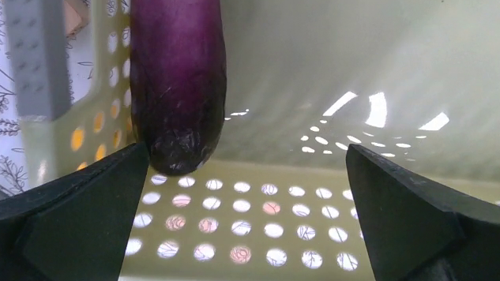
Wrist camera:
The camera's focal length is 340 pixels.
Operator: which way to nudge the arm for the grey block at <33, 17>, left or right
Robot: The grey block at <33, 17>? left.
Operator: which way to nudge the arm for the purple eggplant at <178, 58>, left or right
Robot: The purple eggplant at <178, 58>? left.
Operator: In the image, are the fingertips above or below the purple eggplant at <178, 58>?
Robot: The fingertips appear below the purple eggplant at <178, 58> in the image.
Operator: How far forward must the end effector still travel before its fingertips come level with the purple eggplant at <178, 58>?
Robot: Estimated 0.026 m.
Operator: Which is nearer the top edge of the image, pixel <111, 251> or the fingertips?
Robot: The fingertips are nearer the top of the image than pixel <111, 251>.
